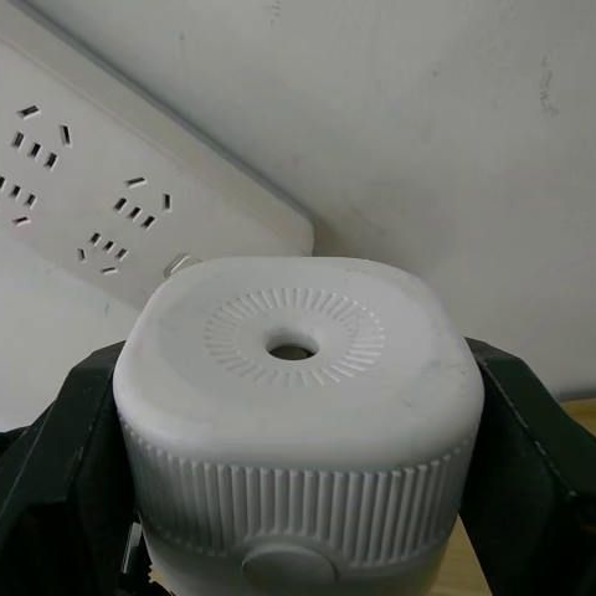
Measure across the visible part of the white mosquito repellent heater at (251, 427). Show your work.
Actual span ≈ 4.8 cm
Edge pixels: (123, 427), (476, 427)
Span in the image = 476 − 123 = 353 px
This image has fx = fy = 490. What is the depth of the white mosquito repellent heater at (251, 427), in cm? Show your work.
Depth = focal length × actual span / span in the image = 490 × 4.8 / 353 = 6.7 cm
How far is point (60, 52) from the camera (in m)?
0.151
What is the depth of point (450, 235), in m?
0.213
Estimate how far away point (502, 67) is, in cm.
15.0
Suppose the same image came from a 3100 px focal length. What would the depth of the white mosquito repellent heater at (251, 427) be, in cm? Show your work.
Depth = focal length × actual span / span in the image = 3100 × 4.8 / 353 = 42.2 cm
